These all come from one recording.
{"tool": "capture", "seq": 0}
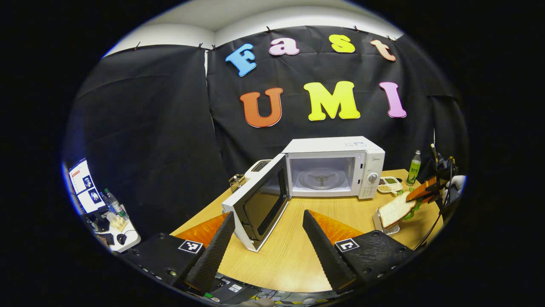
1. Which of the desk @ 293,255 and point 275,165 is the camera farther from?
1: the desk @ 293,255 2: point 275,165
2
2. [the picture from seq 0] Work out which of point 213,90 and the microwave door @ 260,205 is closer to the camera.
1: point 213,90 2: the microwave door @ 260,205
2
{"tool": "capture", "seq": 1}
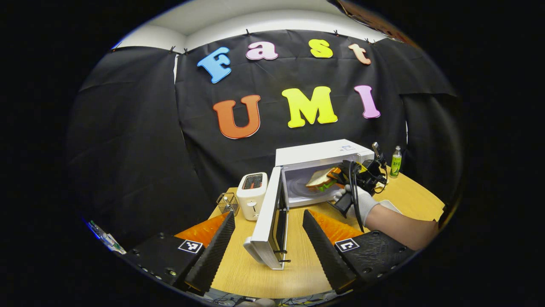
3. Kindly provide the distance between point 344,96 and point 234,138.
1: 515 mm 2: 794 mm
2
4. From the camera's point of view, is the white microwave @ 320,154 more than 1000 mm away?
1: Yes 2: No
2
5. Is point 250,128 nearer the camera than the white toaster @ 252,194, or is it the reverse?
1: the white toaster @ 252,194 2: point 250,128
1
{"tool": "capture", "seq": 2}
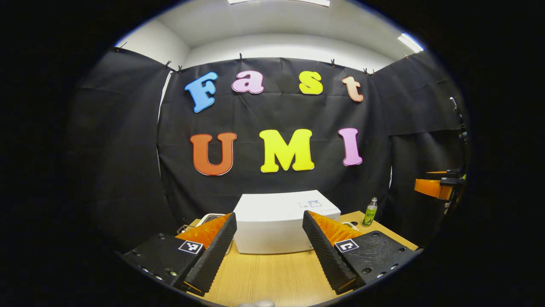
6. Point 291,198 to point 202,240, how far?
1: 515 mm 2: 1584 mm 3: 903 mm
1
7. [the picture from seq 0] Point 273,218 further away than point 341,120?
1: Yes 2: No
2
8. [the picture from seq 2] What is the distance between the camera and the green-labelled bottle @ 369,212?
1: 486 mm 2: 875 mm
1
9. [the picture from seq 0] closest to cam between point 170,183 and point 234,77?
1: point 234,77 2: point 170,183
2
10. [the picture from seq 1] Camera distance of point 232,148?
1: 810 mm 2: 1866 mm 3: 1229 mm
1
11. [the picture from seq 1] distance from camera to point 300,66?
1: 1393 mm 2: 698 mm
2
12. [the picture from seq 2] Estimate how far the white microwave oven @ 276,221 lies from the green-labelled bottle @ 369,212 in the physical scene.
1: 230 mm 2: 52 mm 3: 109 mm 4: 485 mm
4
